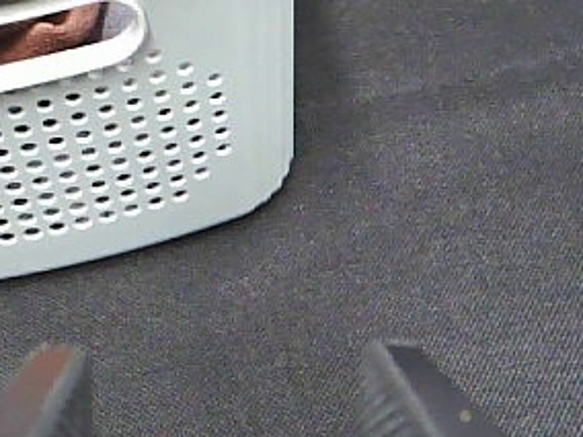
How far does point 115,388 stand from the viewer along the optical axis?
0.40 meters

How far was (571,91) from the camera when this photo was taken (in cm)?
48.8

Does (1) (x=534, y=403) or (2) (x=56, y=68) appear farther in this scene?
(1) (x=534, y=403)

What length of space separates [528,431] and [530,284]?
65 mm

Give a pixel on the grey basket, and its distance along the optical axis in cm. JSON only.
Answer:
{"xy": [19, 167], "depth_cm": 36.5}

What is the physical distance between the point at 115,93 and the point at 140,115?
17mm

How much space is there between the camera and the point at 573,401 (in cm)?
39.5

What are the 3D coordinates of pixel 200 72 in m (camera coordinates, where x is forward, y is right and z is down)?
(0.358, -0.033, -0.052)

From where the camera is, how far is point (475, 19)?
520 millimetres

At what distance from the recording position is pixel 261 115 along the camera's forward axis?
397 mm

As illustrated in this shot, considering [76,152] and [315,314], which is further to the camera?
[315,314]

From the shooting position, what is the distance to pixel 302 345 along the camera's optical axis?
411 mm

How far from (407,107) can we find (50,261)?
0.602 ft

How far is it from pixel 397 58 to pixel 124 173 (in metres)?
0.18

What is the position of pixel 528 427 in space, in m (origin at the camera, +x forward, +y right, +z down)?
(0.389, 0.087, 0.077)

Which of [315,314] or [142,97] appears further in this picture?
[315,314]

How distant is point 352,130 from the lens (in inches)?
18.85

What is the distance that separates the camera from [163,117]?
369mm
